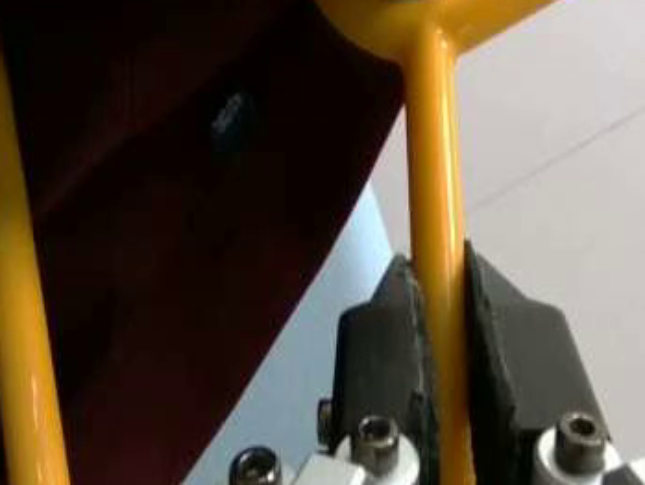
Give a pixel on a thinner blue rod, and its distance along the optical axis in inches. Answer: This image doesn't seem to have a thinner blue rod in it.
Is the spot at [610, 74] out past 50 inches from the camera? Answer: nope
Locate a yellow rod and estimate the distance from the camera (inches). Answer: [435, 152], 5 inches
